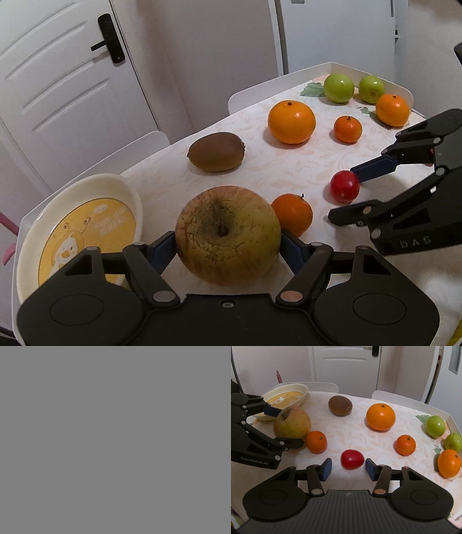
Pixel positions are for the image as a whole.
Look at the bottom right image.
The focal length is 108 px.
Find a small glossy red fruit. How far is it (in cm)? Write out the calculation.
Position in the image: (352, 459)
Edge pixels: (352, 449), (352, 469)
Apparent size = 469 − 449 = 20 px
True size ≈ 2.9 cm
Distance from the camera = focal length × true size ÷ apparent size = 108 × 2.9 ÷ 20 = 15.7 cm
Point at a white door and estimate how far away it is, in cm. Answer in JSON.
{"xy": [346, 364], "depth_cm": 98.7}
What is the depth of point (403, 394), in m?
0.607
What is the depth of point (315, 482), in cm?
6.8
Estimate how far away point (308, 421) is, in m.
0.175
